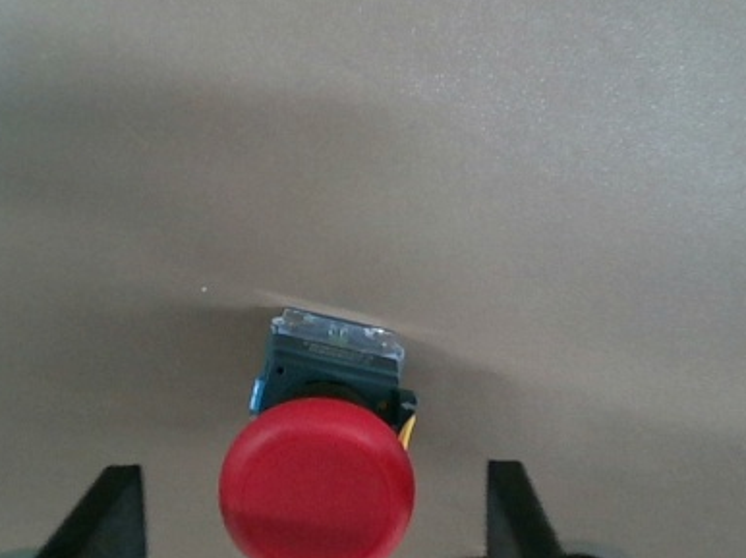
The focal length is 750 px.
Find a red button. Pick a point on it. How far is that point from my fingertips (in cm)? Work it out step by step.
Where the fingertips would meet: pixel (316, 494), depth ≈ 16.4 cm
Red button: pixel (315, 477), depth ≈ 14.3 cm
Ahead = object depth − fingertip depth = 14.3 − 16.4 = -2.1 cm
Right of the fingertips ≈ 0.1 cm
Down from the fingertips ≈ -1.1 cm
Total distance = √(ahead² + right² + down²) = √((-2.1)² + 0.1² + (-1.1)²) = 2.4 cm
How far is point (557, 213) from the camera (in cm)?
21.2
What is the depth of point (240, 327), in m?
0.21
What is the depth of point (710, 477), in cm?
22.5
